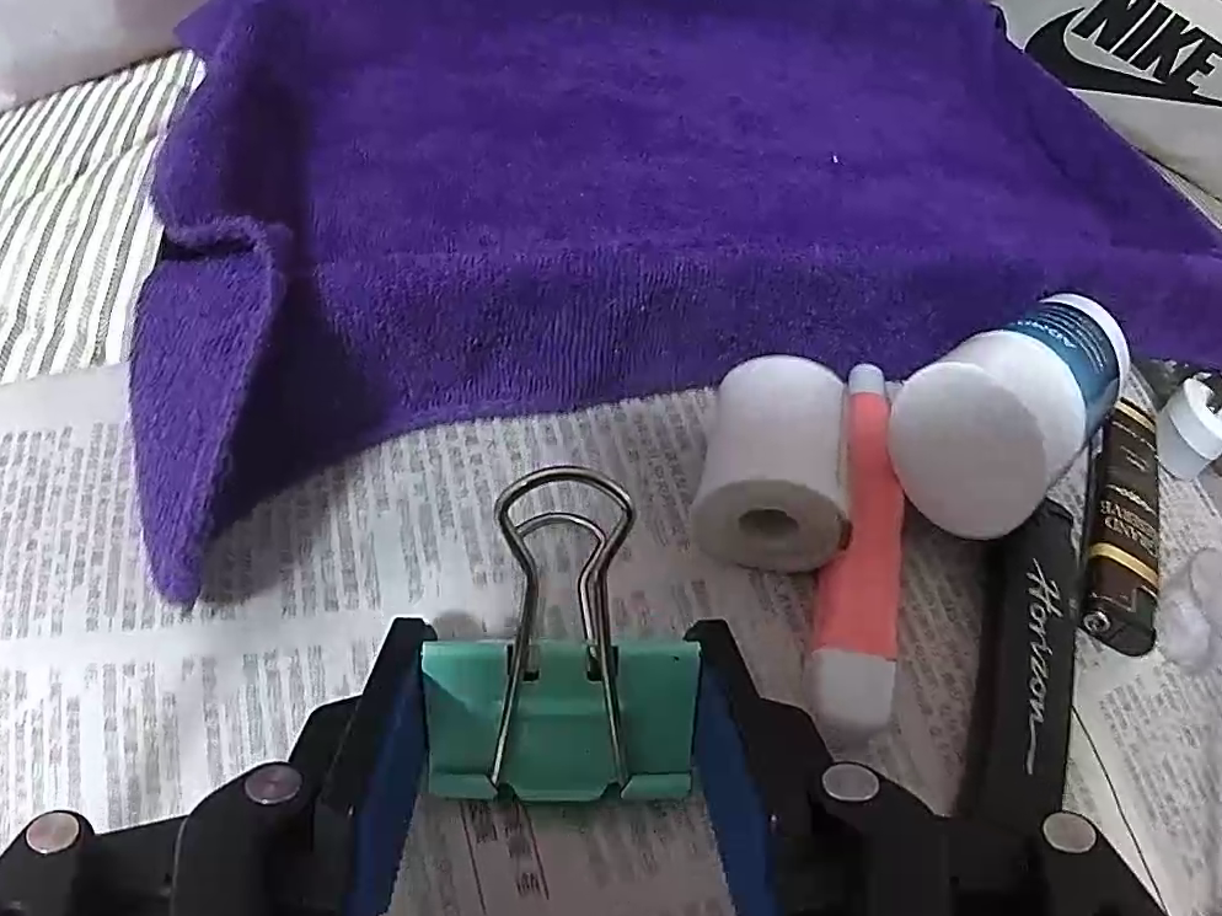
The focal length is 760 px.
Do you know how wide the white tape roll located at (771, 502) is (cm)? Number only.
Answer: 2.5
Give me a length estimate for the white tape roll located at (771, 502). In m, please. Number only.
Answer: 0.040
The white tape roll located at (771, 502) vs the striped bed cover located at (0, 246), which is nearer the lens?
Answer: white tape roll
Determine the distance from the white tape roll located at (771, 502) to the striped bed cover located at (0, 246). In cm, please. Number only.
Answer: 23.7
